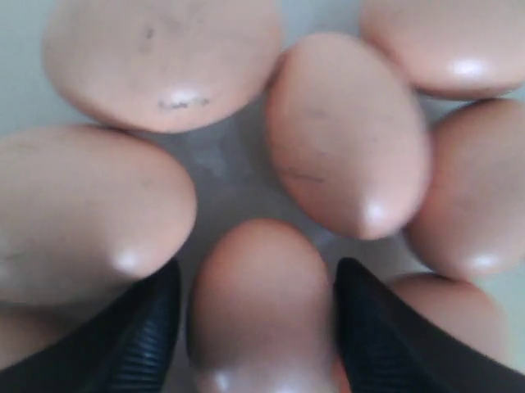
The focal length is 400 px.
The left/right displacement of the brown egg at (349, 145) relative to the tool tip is 21 millimetres right.
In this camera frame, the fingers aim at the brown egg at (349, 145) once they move up.
